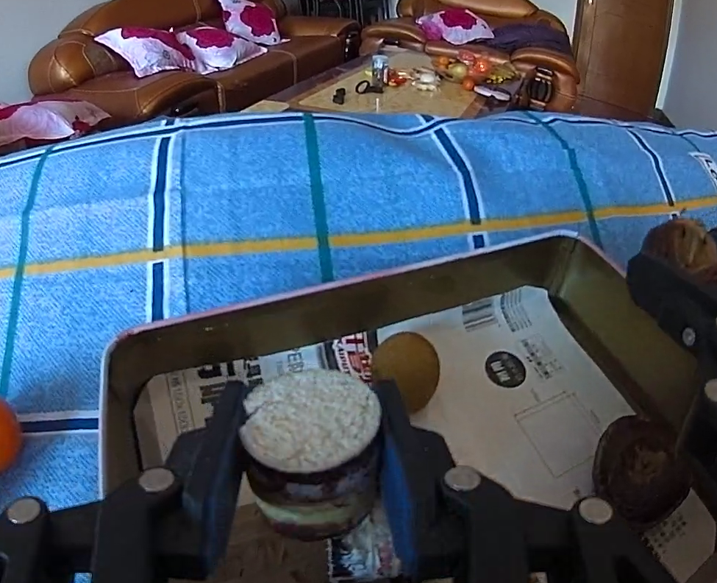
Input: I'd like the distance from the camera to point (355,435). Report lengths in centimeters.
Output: 9.1
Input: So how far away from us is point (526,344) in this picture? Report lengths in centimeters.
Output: 19.3
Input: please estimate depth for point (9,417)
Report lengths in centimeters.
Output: 12.8
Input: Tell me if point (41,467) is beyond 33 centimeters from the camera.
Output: no
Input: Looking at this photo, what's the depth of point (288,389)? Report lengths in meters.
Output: 0.101
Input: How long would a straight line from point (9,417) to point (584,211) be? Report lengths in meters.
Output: 0.297
